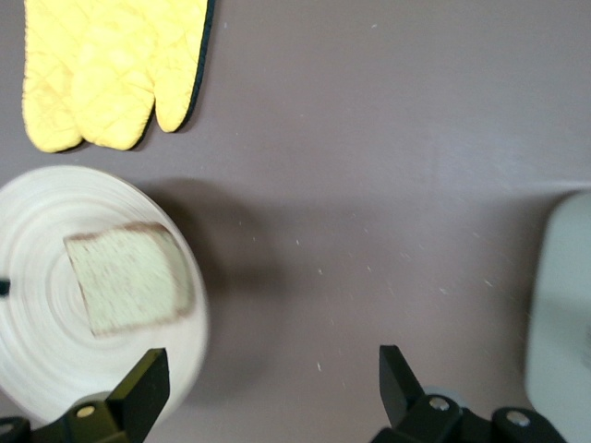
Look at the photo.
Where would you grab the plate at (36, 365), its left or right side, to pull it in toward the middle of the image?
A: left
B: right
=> B
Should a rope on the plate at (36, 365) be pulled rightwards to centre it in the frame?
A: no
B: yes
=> B
